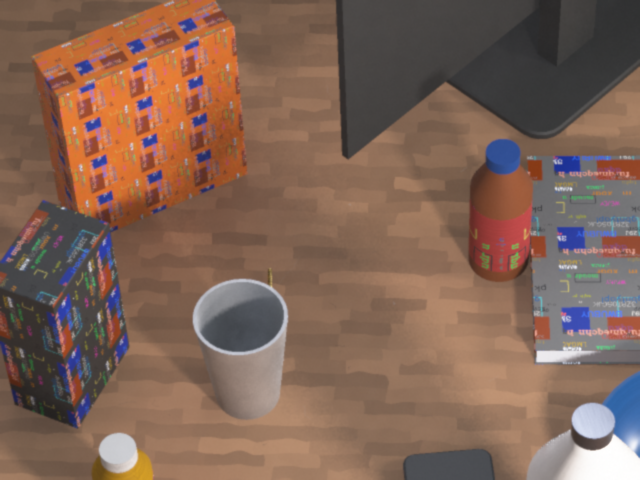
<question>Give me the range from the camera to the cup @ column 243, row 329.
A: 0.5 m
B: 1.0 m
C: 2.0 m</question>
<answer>C</answer>
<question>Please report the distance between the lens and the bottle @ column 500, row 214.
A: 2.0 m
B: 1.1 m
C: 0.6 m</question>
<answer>A</answer>
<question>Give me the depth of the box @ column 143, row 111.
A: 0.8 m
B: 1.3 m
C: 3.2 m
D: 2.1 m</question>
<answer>D</answer>
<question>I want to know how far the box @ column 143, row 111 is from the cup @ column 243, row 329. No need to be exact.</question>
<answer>0.2 m</answer>
